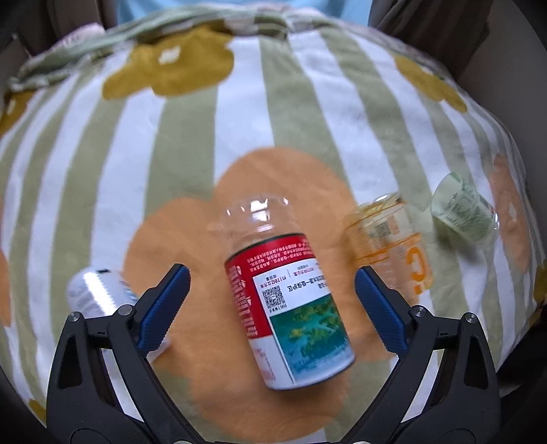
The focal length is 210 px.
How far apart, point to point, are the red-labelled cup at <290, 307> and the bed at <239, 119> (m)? 0.207 metres.
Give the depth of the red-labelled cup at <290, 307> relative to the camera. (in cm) 9.9 centimetres.
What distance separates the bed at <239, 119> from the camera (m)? 0.227 metres.
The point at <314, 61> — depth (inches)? 11.6 inches.
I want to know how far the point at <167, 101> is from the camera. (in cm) 22.7 centimetres.
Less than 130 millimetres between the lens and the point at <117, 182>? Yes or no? No.
